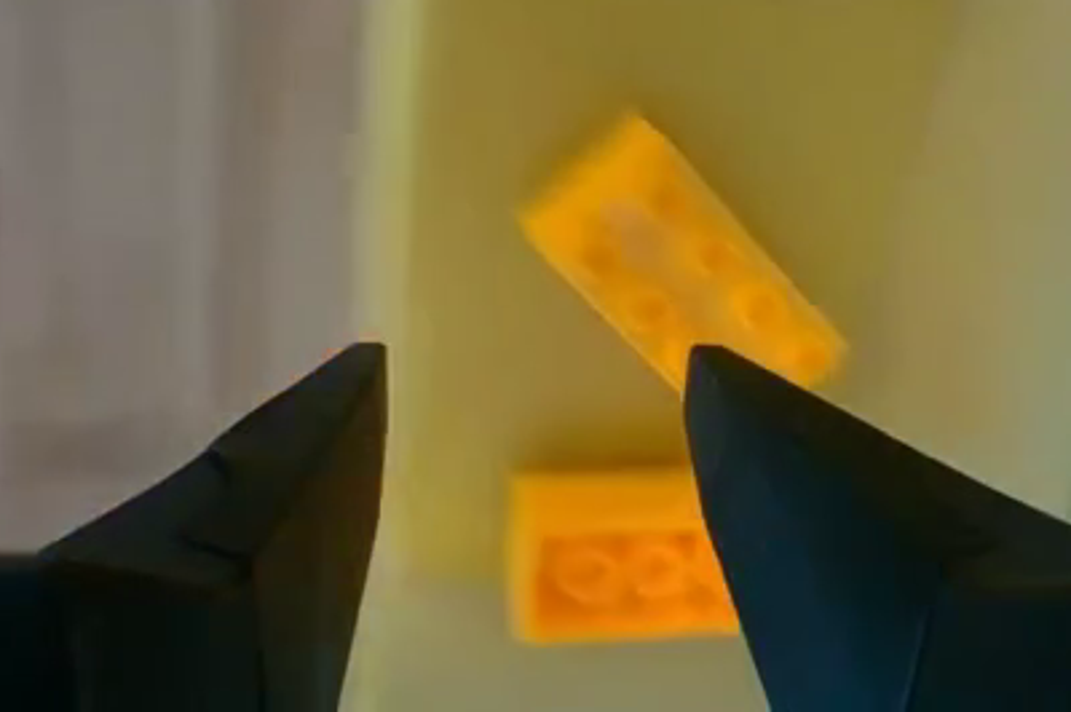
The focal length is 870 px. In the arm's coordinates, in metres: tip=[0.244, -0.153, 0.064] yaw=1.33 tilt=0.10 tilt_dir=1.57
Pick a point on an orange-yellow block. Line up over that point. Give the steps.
Orange-yellow block: pixel (635, 231)
Where the gripper would land: (484, 204)
Error right in the image: about 0.029 m
Error up in the image: about -0.002 m
Image right, in the arm's axes = (cos(yaw), sin(yaw)) = (cos(1.33), sin(1.33)) = (0.238, 0.971)
Image up, in the arm's axes = (-sin(yaw), cos(yaw)) = (-0.971, 0.238)
Move = error right * image right + error up * image up = 0.029 * (0.238, 0.971) + (-0.002) * (-0.971, 0.238) = (0.009, 0.028) m
New position = tip + move = (0.244, -0.153) + (0.009, 0.028) = (0.253, -0.125) m
Length of the move = sqrt(0.009^2 + 0.028^2) = 0.029 m
Lined up before the move (within 0.02 m)? 0.029 >= 0.02, so no
